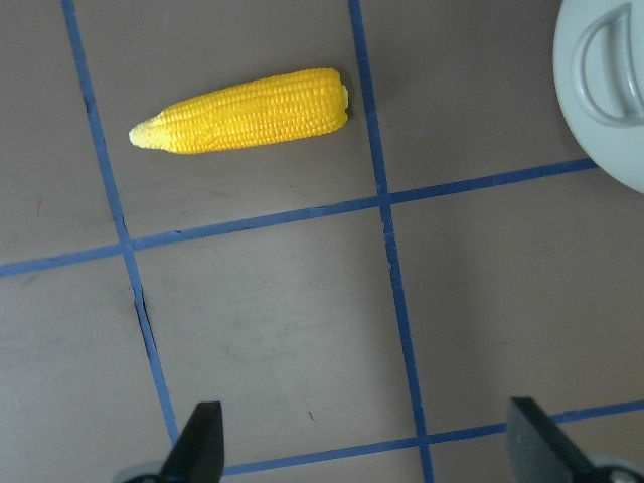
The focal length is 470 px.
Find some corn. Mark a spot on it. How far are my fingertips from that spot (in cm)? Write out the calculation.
Where the fingertips would meet: pixel (360, 410), depth ≈ 16.0 cm
Corn: pixel (300, 105), depth ≈ 35.7 cm
Forward = object depth - fingertip depth = 35.7 - 16.0 = 19.7 cm
Right of the fingertips ≈ -3.2 cm
Down from the fingertips ≈ -16.2 cm
Distance = √(forward² + right² + down²) = √(19.7² + (-3.2)² + (-16.2)²) = 25.7 cm
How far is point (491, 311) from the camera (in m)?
0.429
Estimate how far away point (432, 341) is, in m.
0.436
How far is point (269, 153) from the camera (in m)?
0.410
